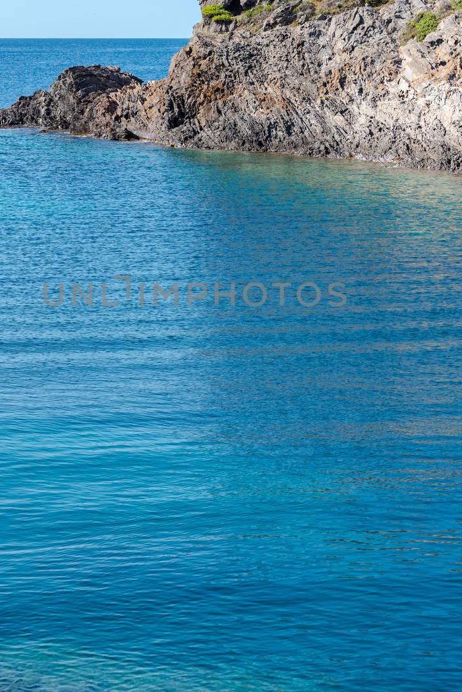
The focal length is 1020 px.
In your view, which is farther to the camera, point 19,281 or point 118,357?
point 19,281

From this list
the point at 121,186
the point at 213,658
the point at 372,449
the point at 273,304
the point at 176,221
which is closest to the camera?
the point at 213,658

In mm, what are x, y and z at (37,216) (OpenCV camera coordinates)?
(-10178, -6838, 53206)

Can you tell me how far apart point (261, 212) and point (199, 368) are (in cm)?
2523

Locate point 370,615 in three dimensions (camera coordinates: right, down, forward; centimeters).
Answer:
(222, 430, 1668)

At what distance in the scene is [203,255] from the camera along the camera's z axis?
145 feet

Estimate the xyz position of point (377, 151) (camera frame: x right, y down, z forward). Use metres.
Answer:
(9.89, -13.13, 68.50)

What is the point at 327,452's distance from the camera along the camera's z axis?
23.3 meters

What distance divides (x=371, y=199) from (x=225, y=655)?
137 feet

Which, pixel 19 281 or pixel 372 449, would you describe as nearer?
pixel 372 449

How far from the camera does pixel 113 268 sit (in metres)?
41.5

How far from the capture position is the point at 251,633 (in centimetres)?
1619

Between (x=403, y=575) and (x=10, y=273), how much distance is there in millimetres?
25869

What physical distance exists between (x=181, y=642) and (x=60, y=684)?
80.3 inches

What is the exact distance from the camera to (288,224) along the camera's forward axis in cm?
4971

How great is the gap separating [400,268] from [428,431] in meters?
17.0

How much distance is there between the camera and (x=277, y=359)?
1176 inches

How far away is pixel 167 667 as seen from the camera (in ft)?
50.4

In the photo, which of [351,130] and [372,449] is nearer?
[372,449]

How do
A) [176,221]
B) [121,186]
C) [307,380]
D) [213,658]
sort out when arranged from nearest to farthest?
[213,658] < [307,380] < [176,221] < [121,186]

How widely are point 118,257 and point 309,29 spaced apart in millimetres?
35479

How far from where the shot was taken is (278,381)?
28005 mm

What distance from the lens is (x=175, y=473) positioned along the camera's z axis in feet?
71.2
